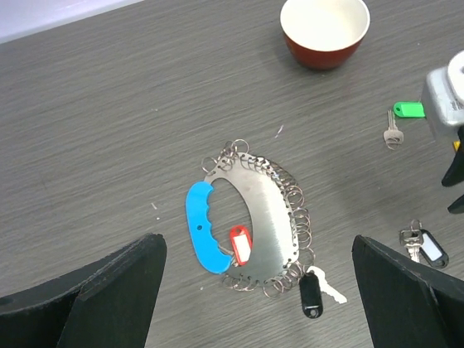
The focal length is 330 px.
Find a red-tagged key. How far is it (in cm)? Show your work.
Pixel: (240, 236)
Endpoints: (237, 225), (246, 262)
Size in the image = sqrt((246 - 237)**2 + (262 - 225)**2) = 38 px
Actual size ~ 4.4 cm
Depth = focal length * actual size / size in the image = 330 * 4.4 / 38 = 38.2 cm
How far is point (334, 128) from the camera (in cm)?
42.8
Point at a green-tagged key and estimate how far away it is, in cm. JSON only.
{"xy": [403, 109], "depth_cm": 42.7}
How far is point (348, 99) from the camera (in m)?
0.444
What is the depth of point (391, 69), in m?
0.459
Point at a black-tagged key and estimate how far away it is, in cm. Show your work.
Pixel: (310, 286)
Endpoints: (308, 273), (314, 318)
Size in the image = sqrt((314 - 308)**2 + (318 - 273)**2) = 45 px
Actual size ~ 4.6 cm
Depth = focal length * actual size / size in the image = 330 * 4.6 / 45 = 33.7 cm
